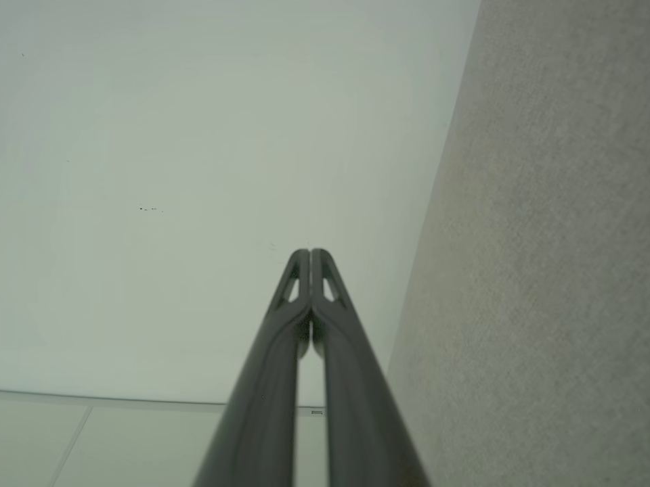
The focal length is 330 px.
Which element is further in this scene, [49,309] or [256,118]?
[49,309]

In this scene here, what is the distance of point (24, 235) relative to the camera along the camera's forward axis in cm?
52.3

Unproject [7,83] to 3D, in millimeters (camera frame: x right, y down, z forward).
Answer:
(-452, -228, 428)

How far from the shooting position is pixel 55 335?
0.614 metres

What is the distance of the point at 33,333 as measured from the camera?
0.609 meters

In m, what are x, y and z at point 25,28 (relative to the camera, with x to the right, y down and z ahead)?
(-0.407, -0.294, 0.408)

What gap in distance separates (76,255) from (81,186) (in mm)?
134

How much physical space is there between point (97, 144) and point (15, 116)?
0.127 m

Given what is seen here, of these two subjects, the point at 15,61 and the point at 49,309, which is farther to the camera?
the point at 49,309

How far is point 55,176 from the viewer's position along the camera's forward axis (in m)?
0.482

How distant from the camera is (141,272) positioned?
0.565 meters

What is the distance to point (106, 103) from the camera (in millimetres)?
437

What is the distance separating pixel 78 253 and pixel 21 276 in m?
0.126

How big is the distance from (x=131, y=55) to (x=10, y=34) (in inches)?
6.92

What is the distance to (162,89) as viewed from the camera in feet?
1.421

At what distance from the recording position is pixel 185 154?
47.3 cm

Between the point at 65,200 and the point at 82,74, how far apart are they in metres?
0.200

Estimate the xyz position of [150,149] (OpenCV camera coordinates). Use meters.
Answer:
(-0.252, -0.136, 0.464)

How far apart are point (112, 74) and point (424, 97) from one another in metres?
0.433

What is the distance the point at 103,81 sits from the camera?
16.81 inches
